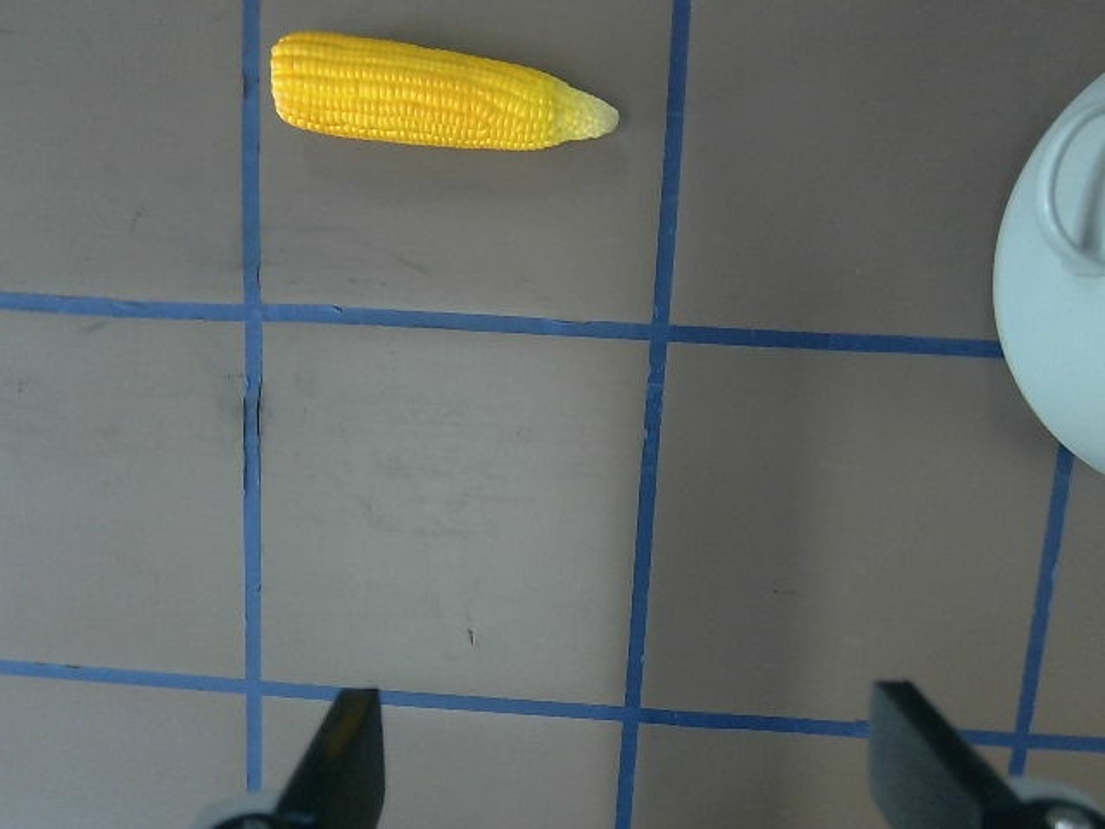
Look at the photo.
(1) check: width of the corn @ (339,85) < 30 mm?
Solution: no
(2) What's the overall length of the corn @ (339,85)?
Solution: 183 mm
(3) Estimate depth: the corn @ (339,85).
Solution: 412 mm
